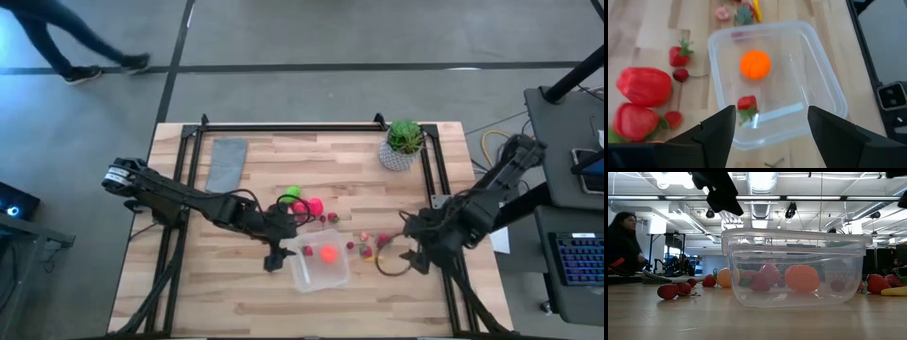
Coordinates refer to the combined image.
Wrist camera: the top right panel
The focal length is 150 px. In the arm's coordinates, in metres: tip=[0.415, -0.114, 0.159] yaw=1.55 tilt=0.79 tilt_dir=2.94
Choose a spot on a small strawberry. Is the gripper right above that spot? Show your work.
Small strawberry: at (747, 103)
Spot straight below the gripper: (749, 134)
Gap right in the image: about -0.008 m
Gap up in the image: about 0.041 m
Image right, in the arm's axes = (cos(yaw), sin(yaw)) = (cos(1.55), sin(1.55)) = (0.021, 1.000)
Image up, in the arm's axes = (-sin(yaw), cos(yaw)) = (-1.000, 0.021)
Move = gap right * image right + gap up * image up = -0.008 * (0.021, 1.000) + 0.041 * (-1.000, 0.021) = (-0.041, -0.007) m
Target = tip + move = (0.415, -0.114) + (-0.041, -0.007) = (0.374, -0.121) m
Distance to move = sqrt((-0.041)^2 + (-0.007)^2) = 0.042 m
Lined up (within 0.02 m)? 0.042 >= 0.02, so no
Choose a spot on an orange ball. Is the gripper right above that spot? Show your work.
Orange ball: at (755, 65)
Spot straight below the gripper: (749, 134)
Gap right in the image: about 0.001 m
Gap up in the image: about 0.100 m
Image right, in the arm's axes = (cos(yaw), sin(yaw)) = (cos(1.55), sin(1.55)) = (0.021, 1.000)
Image up, in the arm's axes = (-sin(yaw), cos(yaw)) = (-1.000, 0.021)
Move = gap right * image right + gap up * image up = 0.001 * (0.021, 1.000) + 0.100 * (-1.000, 0.021) = (-0.100, 0.003) m
Target = tip + move = (0.415, -0.114) + (-0.100, 0.003) = (0.315, -0.111) m
Distance to move = sqrt((-0.100)^2 + 0.003^2) = 0.100 m
Lined up (within 0.02 m)? 0.100 >= 0.02, so no
